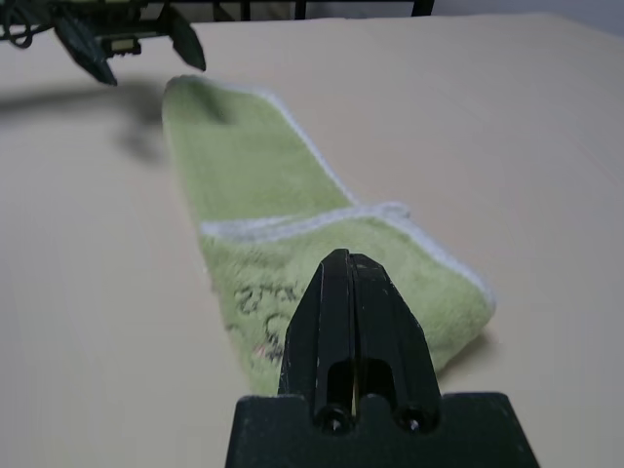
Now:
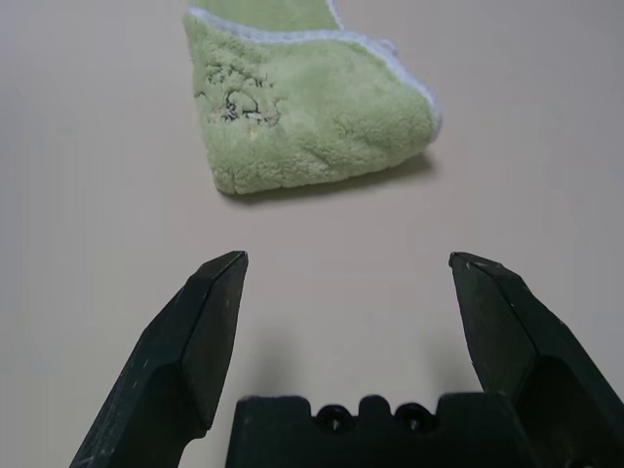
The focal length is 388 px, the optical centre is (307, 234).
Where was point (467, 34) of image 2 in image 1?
[402, 133]
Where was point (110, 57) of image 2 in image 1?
[86, 199]
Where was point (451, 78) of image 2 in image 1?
[392, 173]
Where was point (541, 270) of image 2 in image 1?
[495, 340]
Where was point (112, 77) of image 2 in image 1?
[87, 217]
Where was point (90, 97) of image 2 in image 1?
[67, 238]
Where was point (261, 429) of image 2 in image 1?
on the gripper
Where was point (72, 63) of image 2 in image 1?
[52, 210]
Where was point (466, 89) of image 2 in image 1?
[406, 181]
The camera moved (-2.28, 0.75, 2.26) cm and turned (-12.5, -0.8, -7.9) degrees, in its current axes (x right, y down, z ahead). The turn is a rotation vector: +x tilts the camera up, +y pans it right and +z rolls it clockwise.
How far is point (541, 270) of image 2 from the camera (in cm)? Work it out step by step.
Match in image 1: (495, 340)
Lens distortion: small
Without the rotation = (495, 340) rotated by (12.5, 0.8, 7.9) degrees = (484, 278)
Parallax in x = 484 - 541 = -57 px
Pixels from centre = 484 - 307 = 177 px
Depth = (focal length · move right - pixels from centre · move ahead) / parallax = (388 · (-2.28) - 177 · 2.26) / (-57) = (-884.64 - 400.02) / (-57) = -1284.66 / (-57) = 22.5 cm
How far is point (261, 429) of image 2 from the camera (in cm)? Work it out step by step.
Match in image 1: it moves with the camera, so can't triangulate
Depth ≈ 6.1 cm
